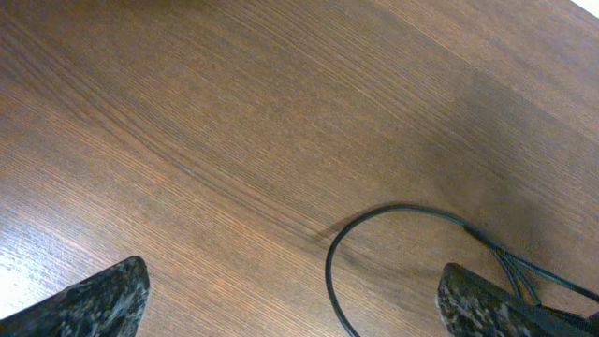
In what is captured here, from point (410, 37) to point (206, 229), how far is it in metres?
0.301

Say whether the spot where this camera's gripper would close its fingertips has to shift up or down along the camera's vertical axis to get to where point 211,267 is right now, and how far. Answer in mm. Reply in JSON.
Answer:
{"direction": "down", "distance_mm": 60}

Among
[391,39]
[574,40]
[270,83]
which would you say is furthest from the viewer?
[574,40]

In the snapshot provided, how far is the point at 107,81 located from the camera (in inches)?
11.67

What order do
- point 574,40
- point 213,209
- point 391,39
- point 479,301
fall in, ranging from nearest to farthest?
point 479,301, point 213,209, point 391,39, point 574,40

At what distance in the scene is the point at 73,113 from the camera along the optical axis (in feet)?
0.950

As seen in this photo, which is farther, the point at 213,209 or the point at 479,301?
the point at 213,209

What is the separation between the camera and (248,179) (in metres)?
0.302

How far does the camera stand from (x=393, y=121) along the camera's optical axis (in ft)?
1.073

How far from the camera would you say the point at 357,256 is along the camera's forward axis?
0.307m

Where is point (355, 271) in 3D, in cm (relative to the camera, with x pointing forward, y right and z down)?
(30.5, 5.5, 10.3)

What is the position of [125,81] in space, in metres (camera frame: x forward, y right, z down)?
(0.299, -0.173, -0.086)

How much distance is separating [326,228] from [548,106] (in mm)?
300

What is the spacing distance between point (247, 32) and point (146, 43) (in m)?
0.102

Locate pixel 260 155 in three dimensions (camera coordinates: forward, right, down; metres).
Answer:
(0.306, -0.040, -0.013)

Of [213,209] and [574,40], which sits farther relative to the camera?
[574,40]

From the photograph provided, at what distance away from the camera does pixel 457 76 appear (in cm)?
34.2

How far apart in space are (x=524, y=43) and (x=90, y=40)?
47.9 centimetres

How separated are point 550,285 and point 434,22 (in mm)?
319

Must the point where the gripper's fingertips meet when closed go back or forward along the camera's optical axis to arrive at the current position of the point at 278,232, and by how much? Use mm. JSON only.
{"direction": "forward", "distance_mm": 205}

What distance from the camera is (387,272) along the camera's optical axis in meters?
0.308

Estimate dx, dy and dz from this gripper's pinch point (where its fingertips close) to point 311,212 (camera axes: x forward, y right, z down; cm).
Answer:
(21.1, 1.2, 1.0)

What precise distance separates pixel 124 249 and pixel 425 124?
0.330 meters

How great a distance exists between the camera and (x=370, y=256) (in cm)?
30.8

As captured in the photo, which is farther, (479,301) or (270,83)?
(270,83)

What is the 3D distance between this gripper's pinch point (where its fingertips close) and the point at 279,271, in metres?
0.212

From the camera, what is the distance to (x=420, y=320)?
30.7 centimetres
